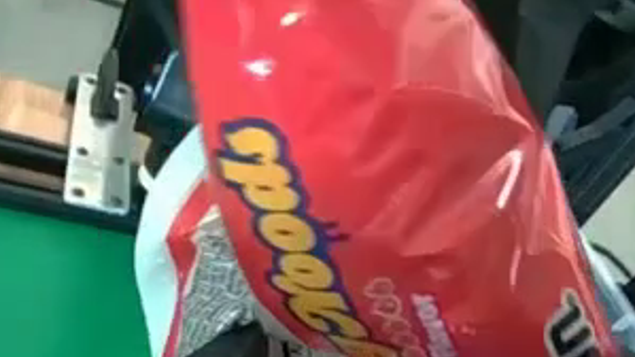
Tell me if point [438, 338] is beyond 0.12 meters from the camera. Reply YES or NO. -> NO
